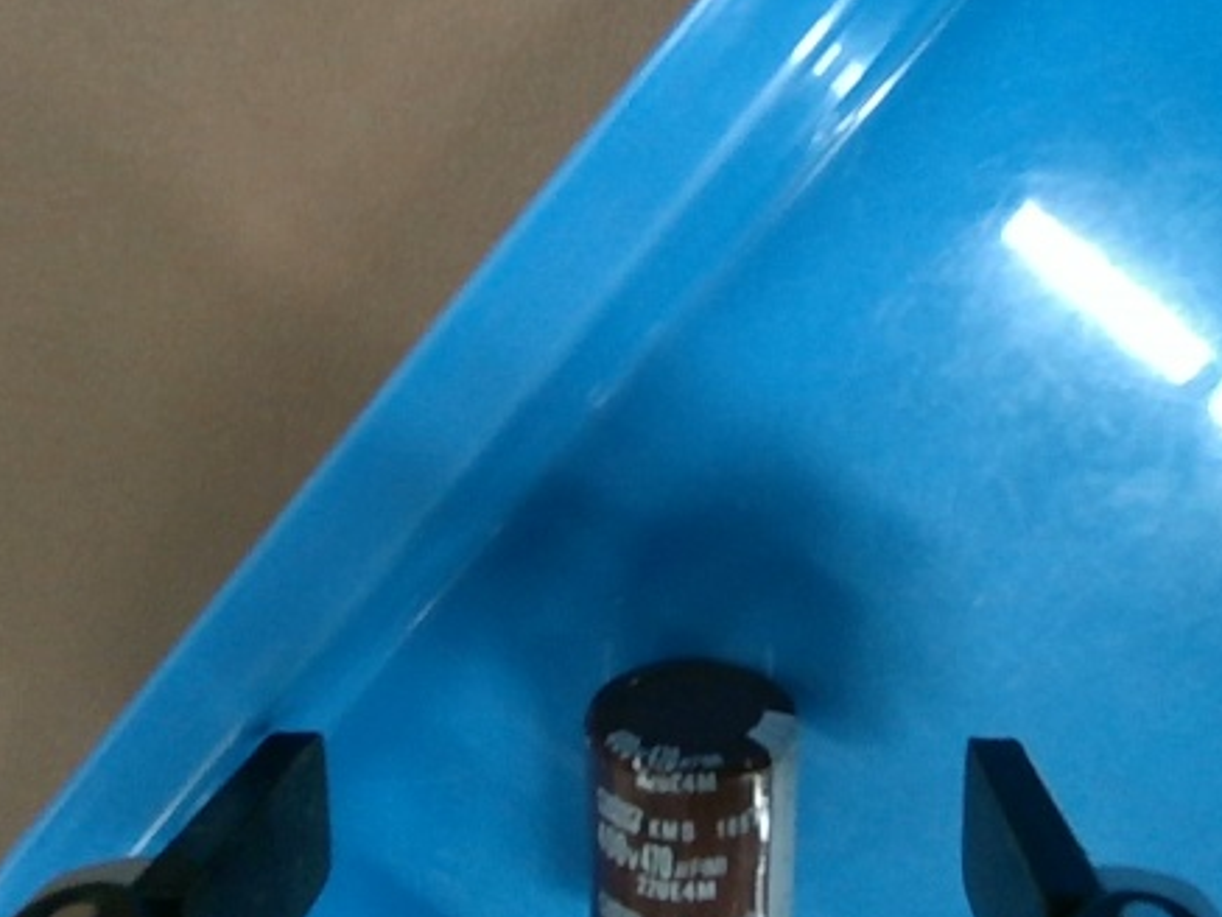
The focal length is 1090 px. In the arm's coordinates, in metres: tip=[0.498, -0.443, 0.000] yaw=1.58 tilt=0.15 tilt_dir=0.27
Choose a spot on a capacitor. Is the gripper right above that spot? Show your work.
Capacitor: pixel (689, 739)
Spot straight below the gripper: (645, 798)
Offset right in the picture ≈ 0.007 m
Offset up in the picture ≈ 0.021 m
Picture right, in the arm's axes = (cos(yaw), sin(yaw)) = (cos(1.58), sin(1.58)) = (-0.009, 1.000)
Picture up, in the arm's axes = (-sin(yaw), cos(yaw)) = (-1.000, -0.009)
Move = offset right × picture right + offset up × picture up = 0.007 × (-0.009, 1.000) + 0.021 × (-1.000, -0.009) = (-0.021, 0.007) m
New position = tip + move = (0.498, -0.443) + (-0.021, 0.007) = (0.477, -0.436) m
Distance to move = √((-0.021)² + 0.007²) = 0.022 m
Lined up (within 0.02 m)? 0.022 ≥ 0.02, so no
